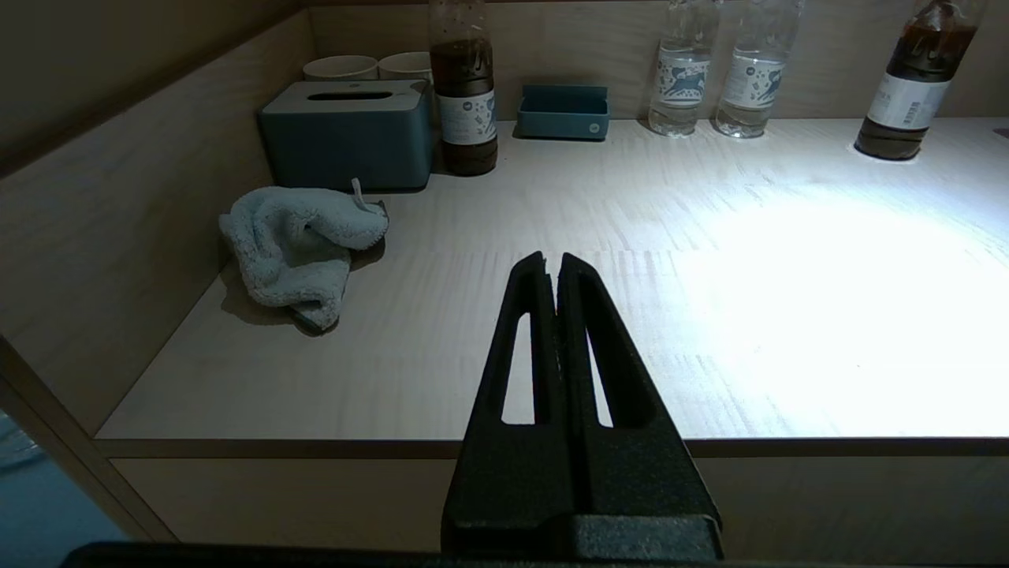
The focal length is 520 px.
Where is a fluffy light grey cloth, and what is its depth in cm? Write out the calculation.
Location: (292, 227)
Endpoints: (259, 303), (322, 188)
Size in the image = sqrt((322 - 259)**2 + (303 - 188)**2) = 131 px
Actual size ~ 10.6 cm
Depth = focal length * actual size / size in the image = 520 * 10.6 / 131 = 42.1 cm
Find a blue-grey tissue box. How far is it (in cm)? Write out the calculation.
Location: (562, 109)
Endpoints: (518, 110), (609, 113)
Size in the image = sqrt((609 - 518)**2 + (113 - 110)**2) = 91 px
Actual size ~ 11.7 cm
Depth = focal length * actual size / size in the image = 520 * 11.7 / 91 = 66.9 cm
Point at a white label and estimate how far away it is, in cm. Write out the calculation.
Location: (905, 103)
Endpoints: (905, 128), (911, 81)
Size in the image = sqrt((911 - 905)**2 + (128 - 81)**2) = 47 px
Actual size ~ 5.0 cm
Depth = focal length * actual size / size in the image = 520 * 5.0 / 47 = 55.3 cm
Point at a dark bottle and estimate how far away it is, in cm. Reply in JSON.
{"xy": [940, 30], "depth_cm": 52.7}
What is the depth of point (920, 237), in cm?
47.9
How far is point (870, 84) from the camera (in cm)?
67.8
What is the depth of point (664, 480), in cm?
7.6
